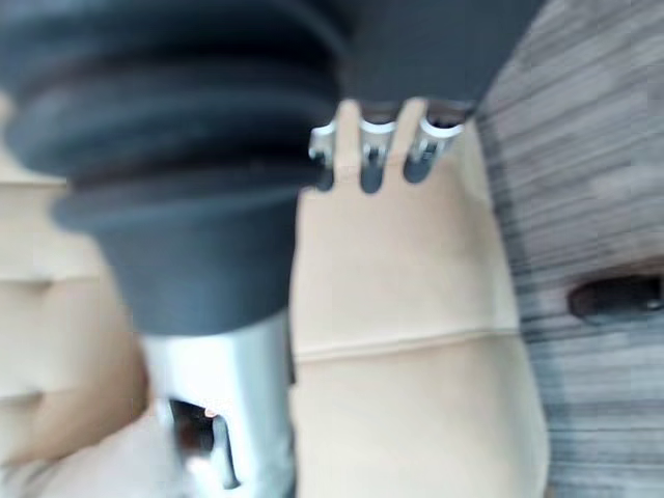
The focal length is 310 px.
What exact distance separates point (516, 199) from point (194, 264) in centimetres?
62.5

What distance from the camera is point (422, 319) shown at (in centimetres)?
27.7

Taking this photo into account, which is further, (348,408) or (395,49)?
(348,408)

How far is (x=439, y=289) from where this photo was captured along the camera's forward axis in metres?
0.28

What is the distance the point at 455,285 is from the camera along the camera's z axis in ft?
0.95

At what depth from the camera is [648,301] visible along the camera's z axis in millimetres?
410

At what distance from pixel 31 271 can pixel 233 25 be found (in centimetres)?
73.7

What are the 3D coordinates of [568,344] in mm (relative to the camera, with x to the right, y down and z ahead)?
(383, 133, 483)

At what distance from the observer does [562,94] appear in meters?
0.53

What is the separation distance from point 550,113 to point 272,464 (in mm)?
697

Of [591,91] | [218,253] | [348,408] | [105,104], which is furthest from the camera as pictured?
[591,91]

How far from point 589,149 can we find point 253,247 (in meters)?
0.64

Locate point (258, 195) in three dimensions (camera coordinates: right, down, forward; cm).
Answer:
(-1.3, -1.3, 6.2)

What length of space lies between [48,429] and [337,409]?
0.53m

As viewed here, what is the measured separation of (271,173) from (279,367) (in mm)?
38

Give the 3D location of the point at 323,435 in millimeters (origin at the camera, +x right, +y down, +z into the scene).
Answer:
(0, 167, 295)

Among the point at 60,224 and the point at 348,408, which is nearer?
the point at 60,224

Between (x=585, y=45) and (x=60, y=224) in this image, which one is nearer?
(x=60, y=224)

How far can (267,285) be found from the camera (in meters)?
0.06

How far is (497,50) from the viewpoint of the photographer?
6.3 centimetres

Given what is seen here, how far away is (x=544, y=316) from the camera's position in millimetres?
506

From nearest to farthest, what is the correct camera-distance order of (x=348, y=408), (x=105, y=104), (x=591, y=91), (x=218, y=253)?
(x=105, y=104)
(x=218, y=253)
(x=348, y=408)
(x=591, y=91)

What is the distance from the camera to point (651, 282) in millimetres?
418
